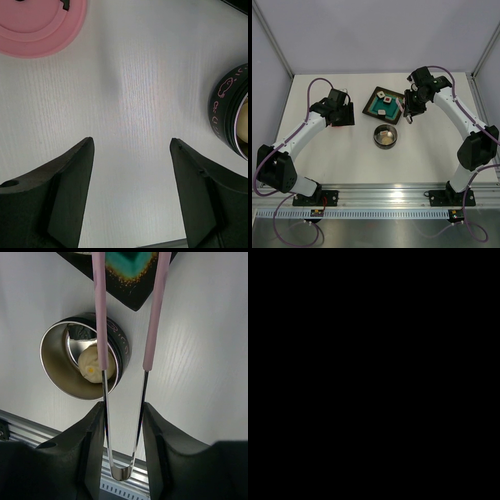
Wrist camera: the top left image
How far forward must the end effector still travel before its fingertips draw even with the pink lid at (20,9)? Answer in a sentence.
In the pointing direction, the distance still to close between the jaws and the pink lid at (20,9) is 0.129m.
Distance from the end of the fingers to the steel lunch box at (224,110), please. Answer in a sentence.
The gap between the jaw tips and the steel lunch box at (224,110) is about 0.147m.
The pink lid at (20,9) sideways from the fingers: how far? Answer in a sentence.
Compared with the fingertips, the pink lid at (20,9) sits off to the side by 0.110m to the left.
